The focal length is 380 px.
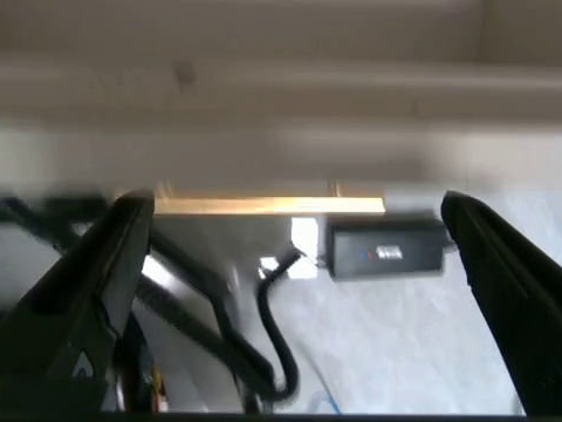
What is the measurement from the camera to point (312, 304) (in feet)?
2.474

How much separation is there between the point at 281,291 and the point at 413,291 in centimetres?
26.5

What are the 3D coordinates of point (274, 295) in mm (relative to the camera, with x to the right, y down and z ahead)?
(-13, 163, 738)

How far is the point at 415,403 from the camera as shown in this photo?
90.5cm

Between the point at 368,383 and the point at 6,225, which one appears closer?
the point at 6,225

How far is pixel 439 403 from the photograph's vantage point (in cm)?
91.3

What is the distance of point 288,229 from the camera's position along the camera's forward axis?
0.688 m

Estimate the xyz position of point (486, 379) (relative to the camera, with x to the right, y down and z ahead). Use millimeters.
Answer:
(476, 390, 893)

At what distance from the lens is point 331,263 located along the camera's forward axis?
0.700 m

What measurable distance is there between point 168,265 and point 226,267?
283 mm

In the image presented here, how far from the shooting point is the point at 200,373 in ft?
1.573

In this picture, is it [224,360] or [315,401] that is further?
[315,401]

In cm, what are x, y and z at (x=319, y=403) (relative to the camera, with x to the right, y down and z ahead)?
(8.6, 43.8, 87.1)

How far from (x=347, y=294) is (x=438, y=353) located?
27.6cm

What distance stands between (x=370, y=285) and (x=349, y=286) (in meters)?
0.042

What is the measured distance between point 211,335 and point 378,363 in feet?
1.697

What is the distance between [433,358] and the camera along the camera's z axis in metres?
0.849

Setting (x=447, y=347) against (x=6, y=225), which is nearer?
(x=6, y=225)

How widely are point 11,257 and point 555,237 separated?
0.914 m

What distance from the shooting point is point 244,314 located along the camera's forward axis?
0.747 meters

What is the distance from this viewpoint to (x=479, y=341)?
84.3cm
